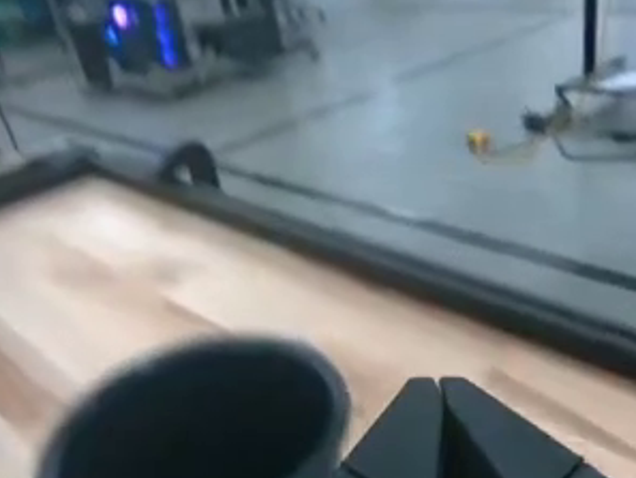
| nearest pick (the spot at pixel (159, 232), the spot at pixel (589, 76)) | the spot at pixel (159, 232) |
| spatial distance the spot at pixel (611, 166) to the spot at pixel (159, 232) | 2.57m |
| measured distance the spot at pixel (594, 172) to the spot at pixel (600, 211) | 0.37m |
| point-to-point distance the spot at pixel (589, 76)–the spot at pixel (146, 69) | 2.94m |
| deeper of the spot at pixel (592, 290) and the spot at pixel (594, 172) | the spot at pixel (594, 172) |
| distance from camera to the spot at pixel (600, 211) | 2.44m |
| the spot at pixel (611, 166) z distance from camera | 2.79m |
